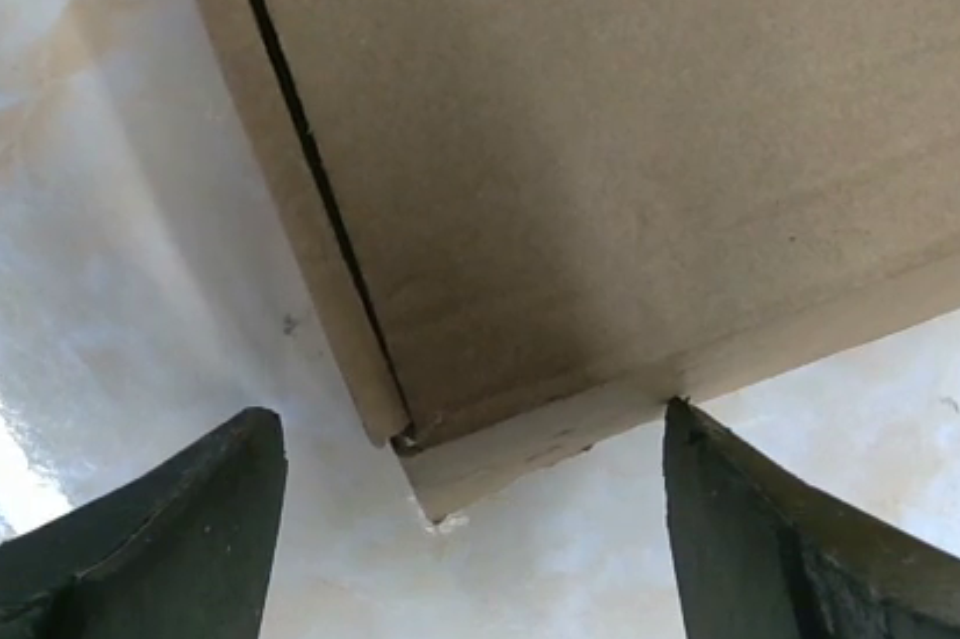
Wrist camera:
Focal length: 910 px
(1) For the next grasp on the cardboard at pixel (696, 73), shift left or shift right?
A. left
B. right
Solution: B. right
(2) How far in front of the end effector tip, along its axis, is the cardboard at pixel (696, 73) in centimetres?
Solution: 0.6 centimeters
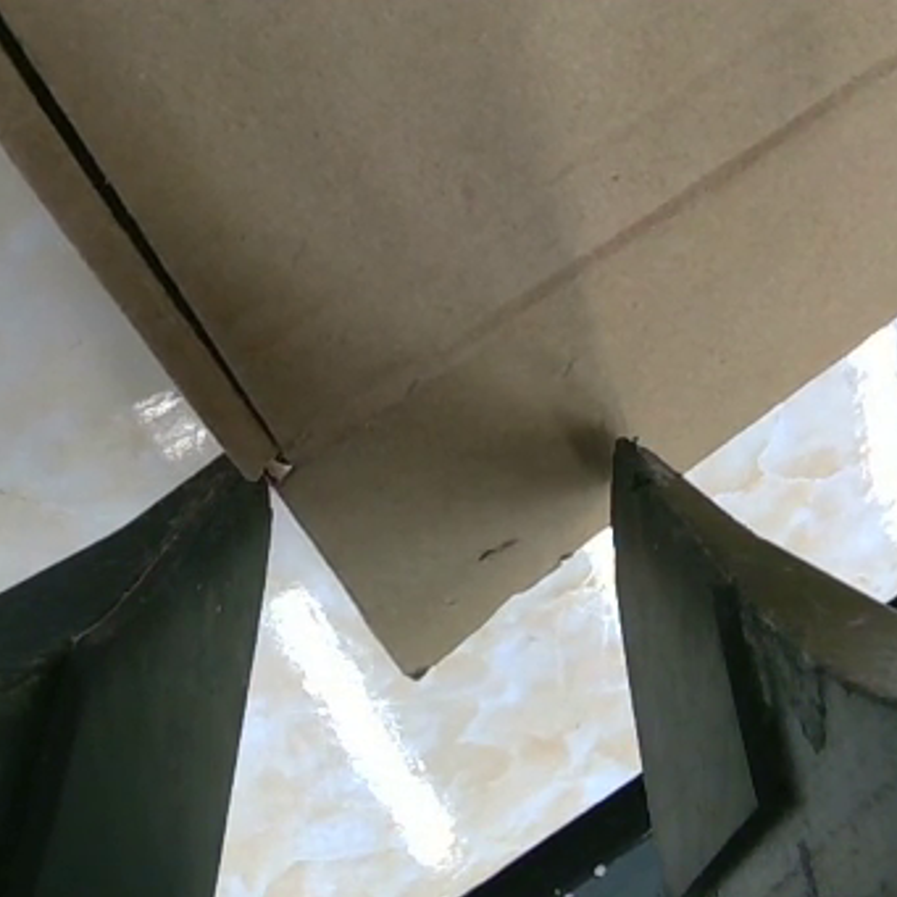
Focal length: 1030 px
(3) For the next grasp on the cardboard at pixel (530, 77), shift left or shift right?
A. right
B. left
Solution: A. right
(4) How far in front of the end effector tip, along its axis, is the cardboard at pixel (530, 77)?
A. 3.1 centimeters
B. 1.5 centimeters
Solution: B. 1.5 centimeters
